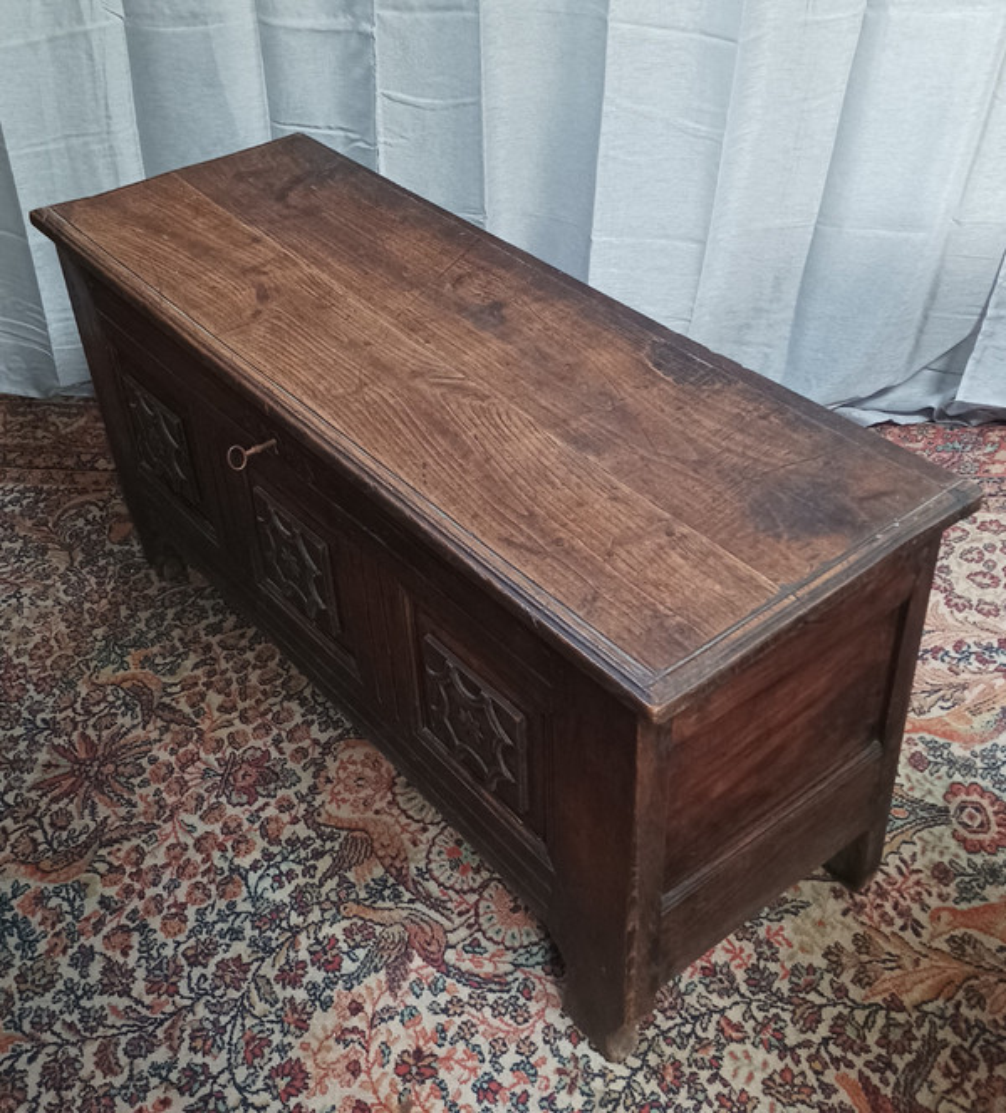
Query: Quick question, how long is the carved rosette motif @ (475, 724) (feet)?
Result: 0.7
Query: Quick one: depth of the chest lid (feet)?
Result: 6.5
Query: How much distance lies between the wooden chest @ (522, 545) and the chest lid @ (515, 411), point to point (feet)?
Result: 0.7
